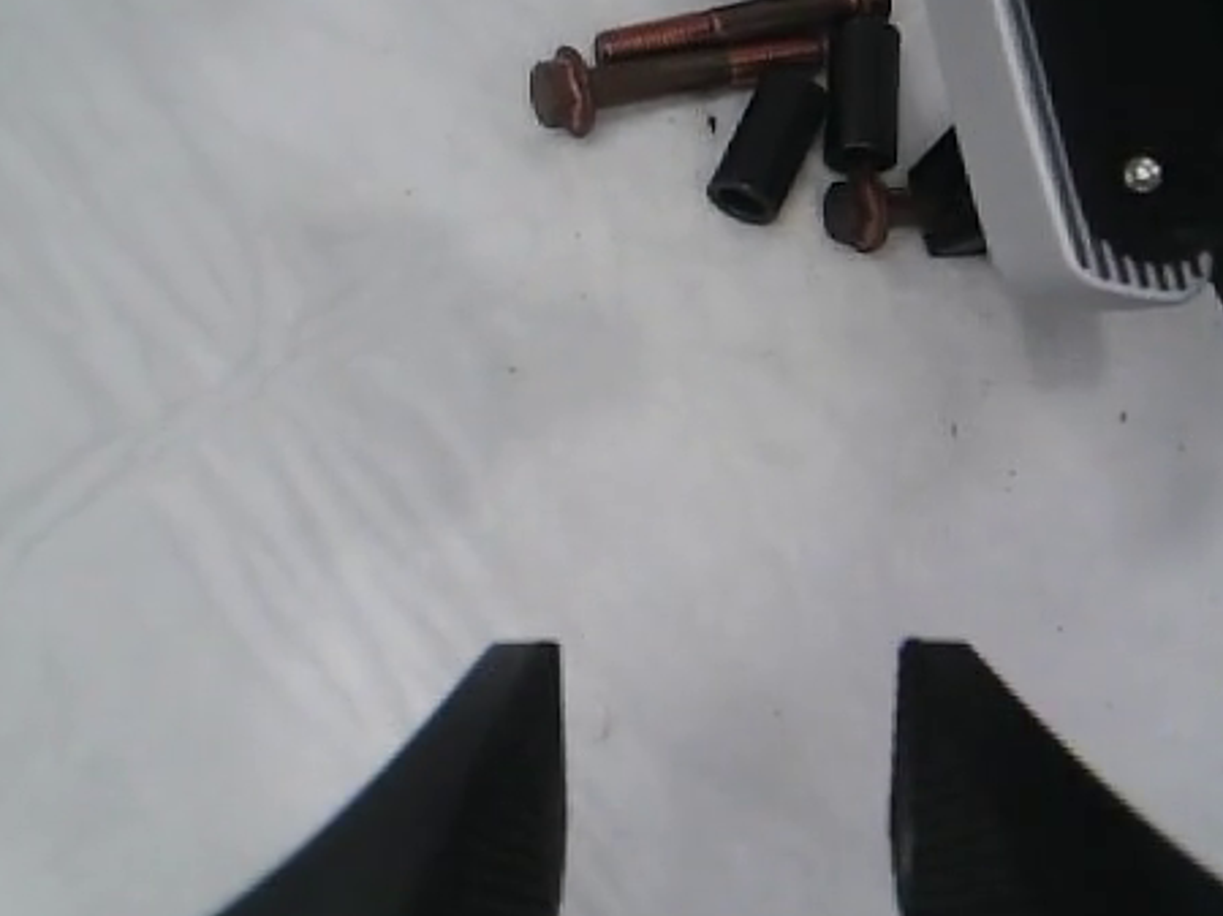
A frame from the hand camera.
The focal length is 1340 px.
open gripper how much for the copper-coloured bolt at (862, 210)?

Around 1.9 cm, I'd say.

